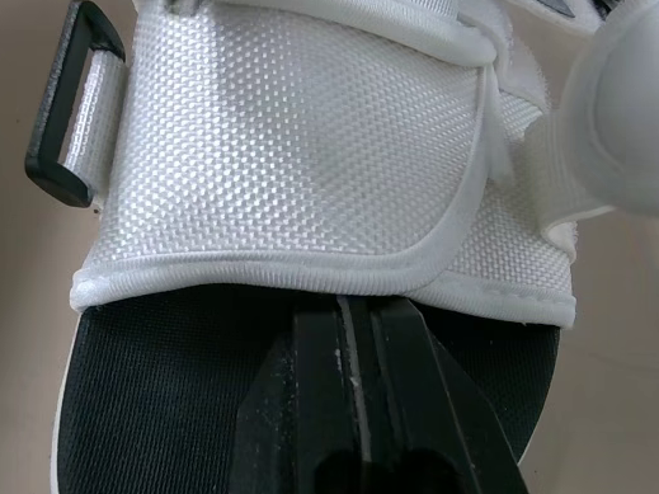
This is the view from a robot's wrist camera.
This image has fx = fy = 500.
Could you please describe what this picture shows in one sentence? A close-up shows what looks like a white woven-strap sandal with a dark textured footbed on a plain beige-brown surface, with the dark jaws of a gripper reaching in from the bottom edge.
What's the range from the camera to the dark footbed seen at <161, 453>? The depth is 7.9 cm.
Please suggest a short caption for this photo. Gripper at a white strappy sandal
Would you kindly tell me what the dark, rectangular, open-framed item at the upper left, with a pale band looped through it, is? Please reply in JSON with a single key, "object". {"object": "strap buckle"}
